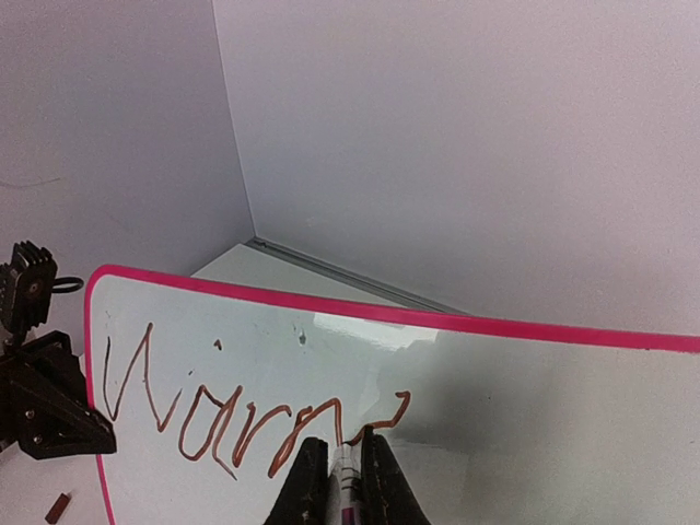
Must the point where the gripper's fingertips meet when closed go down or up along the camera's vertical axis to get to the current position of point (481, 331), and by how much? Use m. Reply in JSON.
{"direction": "up", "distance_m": 0.027}

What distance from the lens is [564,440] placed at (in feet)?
0.369

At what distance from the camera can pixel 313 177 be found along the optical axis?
58.4 centimetres

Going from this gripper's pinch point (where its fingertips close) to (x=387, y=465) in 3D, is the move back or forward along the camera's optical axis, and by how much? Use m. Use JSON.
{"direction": "back", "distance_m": 0.017}

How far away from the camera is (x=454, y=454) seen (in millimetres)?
125

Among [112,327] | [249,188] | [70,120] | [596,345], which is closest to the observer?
[596,345]

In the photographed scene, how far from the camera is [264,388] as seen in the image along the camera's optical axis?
15.1 centimetres

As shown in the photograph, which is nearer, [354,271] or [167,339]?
[167,339]

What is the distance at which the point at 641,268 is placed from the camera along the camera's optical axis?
1.096 ft

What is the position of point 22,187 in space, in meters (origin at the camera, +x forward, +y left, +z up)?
(0.372, 0.428, 0.102)

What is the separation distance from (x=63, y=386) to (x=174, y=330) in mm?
115

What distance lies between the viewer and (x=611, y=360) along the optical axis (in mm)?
109

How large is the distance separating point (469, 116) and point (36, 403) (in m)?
0.468

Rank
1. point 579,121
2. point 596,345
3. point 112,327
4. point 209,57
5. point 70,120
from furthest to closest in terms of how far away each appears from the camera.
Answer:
1. point 209,57
2. point 70,120
3. point 579,121
4. point 112,327
5. point 596,345

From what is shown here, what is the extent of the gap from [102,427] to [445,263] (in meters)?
0.449

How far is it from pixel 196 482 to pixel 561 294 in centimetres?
44.1

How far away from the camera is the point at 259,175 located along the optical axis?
66.3cm

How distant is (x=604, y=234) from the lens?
350 mm

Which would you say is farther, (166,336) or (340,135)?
(340,135)

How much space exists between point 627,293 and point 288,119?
530 mm

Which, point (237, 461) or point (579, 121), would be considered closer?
point (237, 461)

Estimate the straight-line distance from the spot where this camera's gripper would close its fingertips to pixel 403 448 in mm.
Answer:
48

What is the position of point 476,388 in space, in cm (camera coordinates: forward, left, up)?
(12.4, -4.8, -4.5)

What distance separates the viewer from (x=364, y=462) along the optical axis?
7.9 cm

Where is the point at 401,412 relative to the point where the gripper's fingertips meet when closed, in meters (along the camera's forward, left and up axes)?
(0.039, -0.020, -0.005)

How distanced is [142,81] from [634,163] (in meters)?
0.648

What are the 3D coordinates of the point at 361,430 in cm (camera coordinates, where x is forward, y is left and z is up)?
(13.8, -0.7, -6.5)
